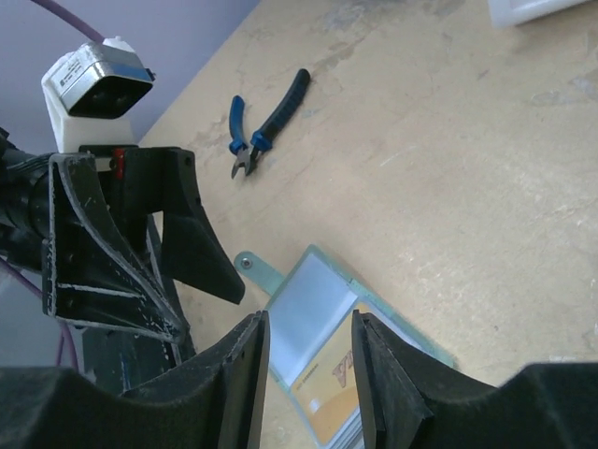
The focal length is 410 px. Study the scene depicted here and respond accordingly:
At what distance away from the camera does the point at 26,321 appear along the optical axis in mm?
674

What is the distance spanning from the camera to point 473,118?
0.325 metres

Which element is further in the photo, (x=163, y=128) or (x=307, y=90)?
(x=163, y=128)

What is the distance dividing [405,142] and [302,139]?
13.1 centimetres

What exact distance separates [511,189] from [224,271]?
215mm

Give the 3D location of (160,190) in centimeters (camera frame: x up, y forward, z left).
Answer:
(2.6, 31.0, 10.4)

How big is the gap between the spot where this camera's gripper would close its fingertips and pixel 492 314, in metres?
0.162

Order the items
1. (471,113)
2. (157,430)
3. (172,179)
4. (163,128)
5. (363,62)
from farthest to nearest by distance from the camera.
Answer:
(163,128) > (363,62) > (471,113) > (172,179) > (157,430)

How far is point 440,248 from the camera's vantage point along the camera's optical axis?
294 mm

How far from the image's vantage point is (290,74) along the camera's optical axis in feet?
1.726

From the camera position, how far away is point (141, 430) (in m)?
0.047

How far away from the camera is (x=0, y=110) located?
64.9 cm

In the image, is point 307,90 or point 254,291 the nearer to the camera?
point 254,291

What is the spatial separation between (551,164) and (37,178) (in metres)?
0.338

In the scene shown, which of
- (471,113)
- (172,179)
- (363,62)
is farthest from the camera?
(363,62)

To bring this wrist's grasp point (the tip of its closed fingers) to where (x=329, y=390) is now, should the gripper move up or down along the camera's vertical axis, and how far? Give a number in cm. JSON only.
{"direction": "down", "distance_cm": 7.7}

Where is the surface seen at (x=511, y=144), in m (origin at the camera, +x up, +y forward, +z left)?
(0.060, 0.295, -0.159)

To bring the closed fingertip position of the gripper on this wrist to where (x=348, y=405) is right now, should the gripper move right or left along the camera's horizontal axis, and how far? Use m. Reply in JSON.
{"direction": "right", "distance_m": 0.029}

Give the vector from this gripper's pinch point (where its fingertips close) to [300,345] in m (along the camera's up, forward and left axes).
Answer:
(-0.057, 0.172, 0.003)

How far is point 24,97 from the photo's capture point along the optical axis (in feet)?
2.137

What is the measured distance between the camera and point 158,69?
0.703 m

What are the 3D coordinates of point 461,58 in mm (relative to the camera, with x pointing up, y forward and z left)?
(150, 360, -147)

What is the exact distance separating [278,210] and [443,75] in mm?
203

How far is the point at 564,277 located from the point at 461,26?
26.2 centimetres

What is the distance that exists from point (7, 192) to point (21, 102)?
1.600 ft

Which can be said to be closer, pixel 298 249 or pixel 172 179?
pixel 172 179

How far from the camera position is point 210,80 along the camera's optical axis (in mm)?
664
